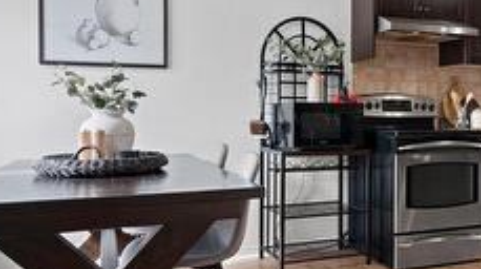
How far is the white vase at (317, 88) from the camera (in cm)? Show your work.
Edge pixels: (316, 70), (316, 102)
True size ≈ 23.7 cm
Size in pixels = 102 - 70 = 32 px
Focal length ≈ 470 px
Depth = focal length × true size / size in pixels = 470 × 23.7 / 32 = 348.1 cm
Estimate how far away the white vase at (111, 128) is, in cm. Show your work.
Edge pixels: (78, 132), (135, 132)
True size ≈ 23.5 cm
Size in pixels = 135 - 78 = 57 px
Depth = focal length × true size / size in pixels = 470 × 23.5 / 57 = 193.8 cm
